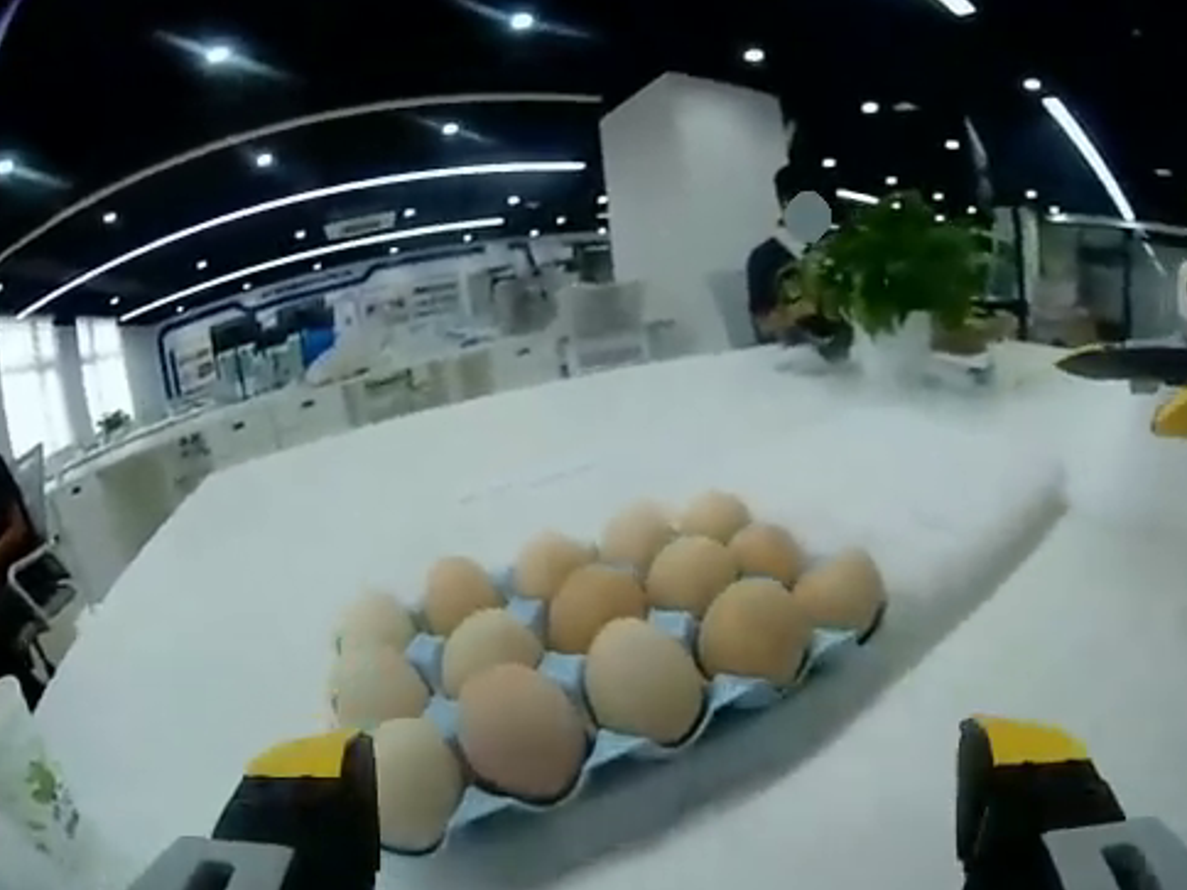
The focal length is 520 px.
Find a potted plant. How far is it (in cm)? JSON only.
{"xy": [906, 273], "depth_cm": 70.3}
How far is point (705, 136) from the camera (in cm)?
295.3
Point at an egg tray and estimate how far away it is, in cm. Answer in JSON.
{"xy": [729, 692], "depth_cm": 16.9}
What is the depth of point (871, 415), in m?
0.63
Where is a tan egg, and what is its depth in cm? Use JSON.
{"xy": [643, 677], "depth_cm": 16.5}
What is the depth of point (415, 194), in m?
4.32
